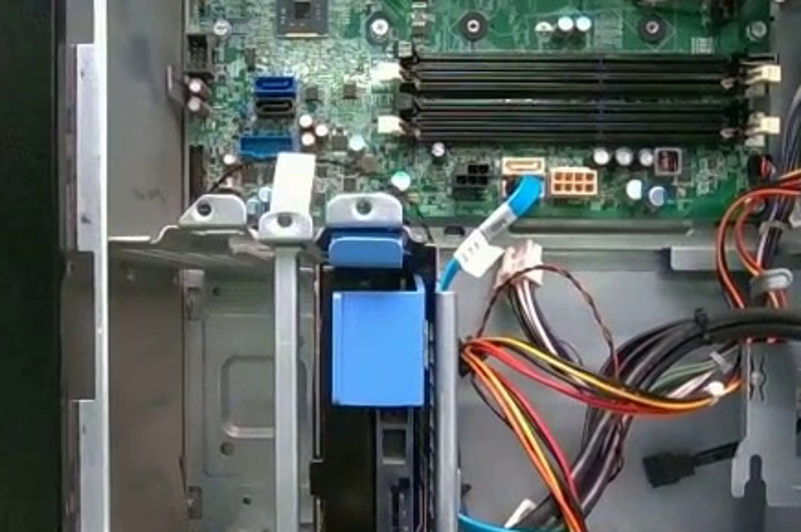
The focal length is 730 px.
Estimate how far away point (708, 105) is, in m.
0.298
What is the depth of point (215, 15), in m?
0.303
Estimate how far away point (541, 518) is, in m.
0.248
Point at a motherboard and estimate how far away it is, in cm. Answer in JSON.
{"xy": [436, 28], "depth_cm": 30.4}
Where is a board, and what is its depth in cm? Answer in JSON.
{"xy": [313, 11], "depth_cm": 30.2}
